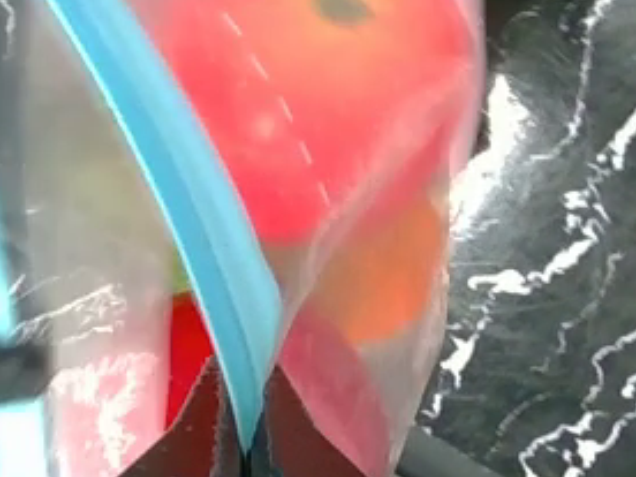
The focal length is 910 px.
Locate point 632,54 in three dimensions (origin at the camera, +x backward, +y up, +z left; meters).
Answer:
(-0.316, 0.063, -0.107)

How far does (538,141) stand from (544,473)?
14.3 centimetres

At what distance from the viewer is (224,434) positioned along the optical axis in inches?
4.18

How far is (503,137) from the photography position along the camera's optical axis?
33.7 centimetres

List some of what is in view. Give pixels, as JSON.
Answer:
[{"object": "zipper", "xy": [178, 178]}, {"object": "apple", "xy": [316, 40]}]

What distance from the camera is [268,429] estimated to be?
0.11m

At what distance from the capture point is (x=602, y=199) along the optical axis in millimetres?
336

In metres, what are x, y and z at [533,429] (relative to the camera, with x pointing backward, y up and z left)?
(-0.377, -0.079, -0.088)

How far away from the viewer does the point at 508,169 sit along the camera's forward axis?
0.34m

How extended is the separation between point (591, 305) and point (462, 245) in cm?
5.4

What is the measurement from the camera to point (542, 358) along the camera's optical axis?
1.195 ft

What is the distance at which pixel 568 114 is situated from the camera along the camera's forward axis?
328mm

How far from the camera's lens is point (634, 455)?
37.0 centimetres
